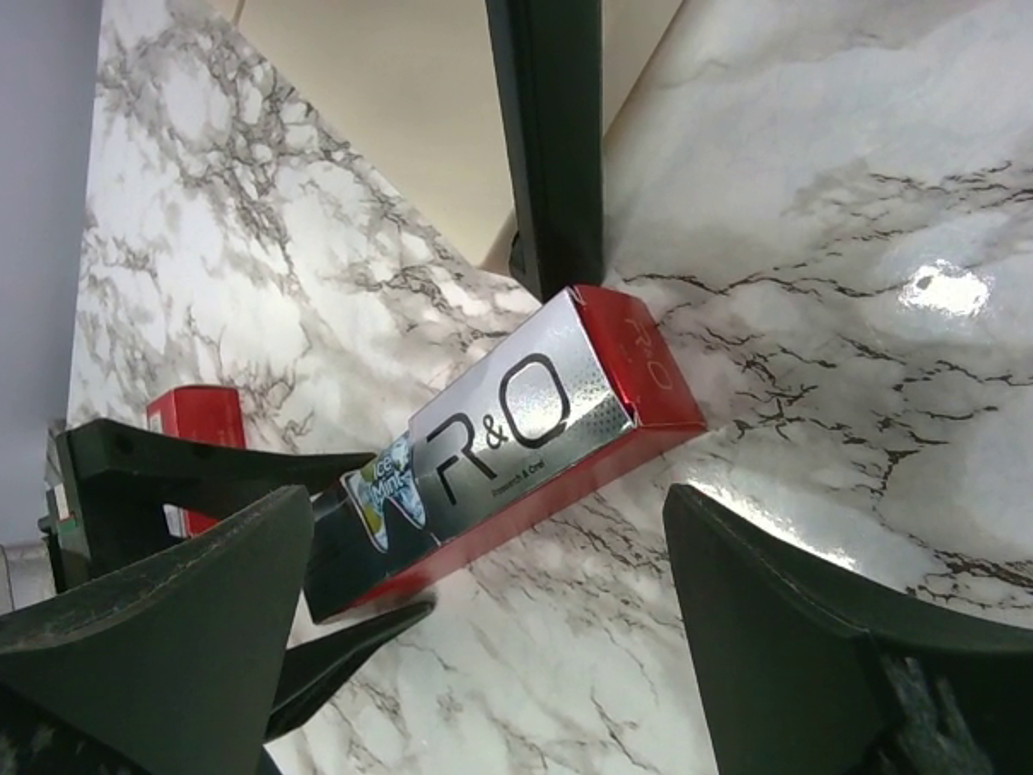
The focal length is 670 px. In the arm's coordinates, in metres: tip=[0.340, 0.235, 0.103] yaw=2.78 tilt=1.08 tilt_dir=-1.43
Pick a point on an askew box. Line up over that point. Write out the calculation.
Askew box: at (581, 396)
Spot straight below the gripper: (678, 476)
Error right in the image ≈ -0.005 m
Error up in the image ≈ 0.025 m
Image right, in the arm's axes = (cos(yaw), sin(yaw)) = (cos(2.78), sin(2.78)) = (-0.935, 0.354)
Image up, in the arm's axes = (-sin(yaw), cos(yaw)) = (-0.354, -0.935)
Move = error right * image right + error up * image up = -0.005 * (-0.935, 0.354) + 0.025 * (-0.354, -0.935) = (-0.004, -0.025) m
Goal = tip + move = (0.340, 0.235) + (-0.004, -0.025) = (0.336, 0.210) m
Length of the move = sqrt((-0.004)^2 + (-0.025)^2) = 0.025 m
Lined up already (within 0.02 m)? 0.025 >= 0.02, so no
